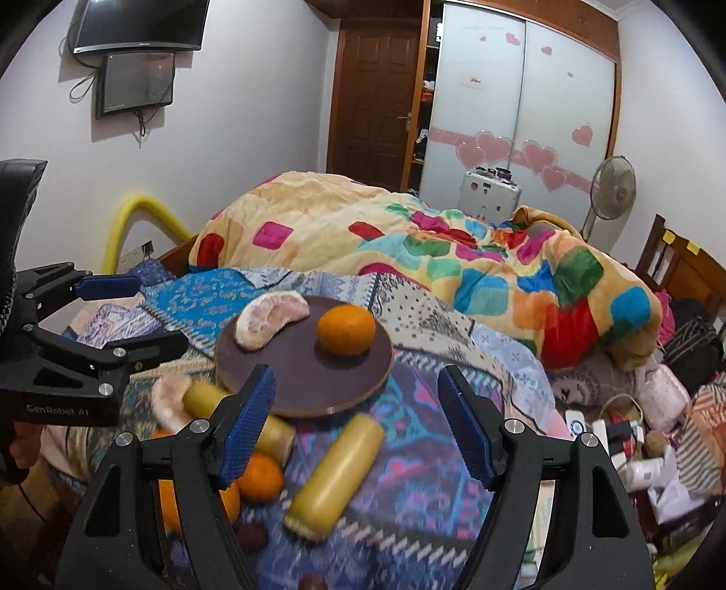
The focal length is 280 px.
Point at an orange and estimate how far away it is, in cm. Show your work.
Pixel: (346, 328)
Edges: (316, 330), (375, 330)
Size in pixels = 375 − 316 = 59 px
True size ≈ 6.3 cm
Distance from the camera = focal length × true size / size in pixels = 280 × 6.3 / 59 = 29.9 cm
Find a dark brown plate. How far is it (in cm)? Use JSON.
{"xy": [318, 384], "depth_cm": 27.1}
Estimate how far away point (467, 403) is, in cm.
8.3
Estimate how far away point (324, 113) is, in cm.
232.8
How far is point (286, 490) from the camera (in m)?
0.180
